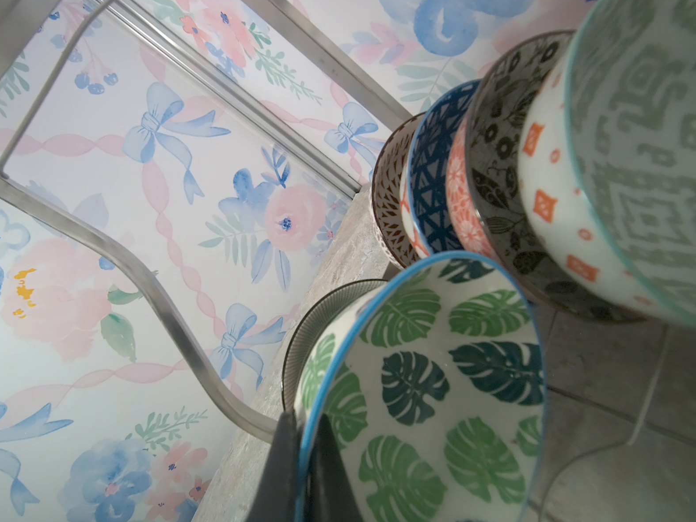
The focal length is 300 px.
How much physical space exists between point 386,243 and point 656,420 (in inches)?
5.58

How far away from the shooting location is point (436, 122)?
0.17 m

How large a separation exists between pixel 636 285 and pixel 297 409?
0.333 ft

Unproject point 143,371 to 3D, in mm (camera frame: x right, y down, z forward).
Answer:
(-372, 187, 491)

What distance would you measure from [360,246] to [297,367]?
324mm

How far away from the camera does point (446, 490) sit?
5.16 inches

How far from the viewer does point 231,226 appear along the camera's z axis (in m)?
0.56

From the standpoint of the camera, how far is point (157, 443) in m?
0.51

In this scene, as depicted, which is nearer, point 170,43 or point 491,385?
point 491,385

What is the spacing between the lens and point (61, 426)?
17.00 inches

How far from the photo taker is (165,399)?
0.51 m

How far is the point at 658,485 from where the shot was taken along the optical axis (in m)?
0.14

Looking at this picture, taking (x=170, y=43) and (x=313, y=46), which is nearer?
(x=313, y=46)

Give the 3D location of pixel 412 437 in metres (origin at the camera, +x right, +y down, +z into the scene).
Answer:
(0.026, 0.071, 0.133)

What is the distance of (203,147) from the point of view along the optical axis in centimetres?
53.6

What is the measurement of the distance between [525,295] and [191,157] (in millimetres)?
575

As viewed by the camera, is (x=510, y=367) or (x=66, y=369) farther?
(x=66, y=369)

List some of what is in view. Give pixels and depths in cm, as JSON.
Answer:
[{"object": "green leaf bowl", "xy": [432, 390], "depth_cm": 14.0}]
